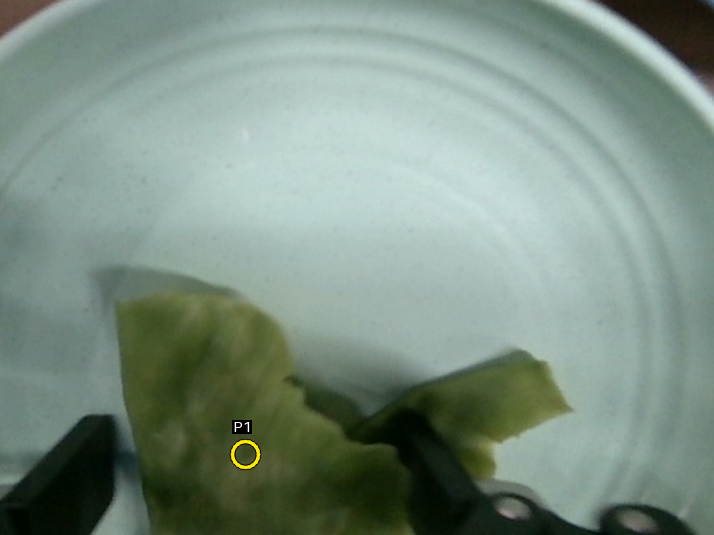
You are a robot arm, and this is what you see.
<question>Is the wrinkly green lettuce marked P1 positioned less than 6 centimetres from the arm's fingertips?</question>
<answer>Yep</answer>
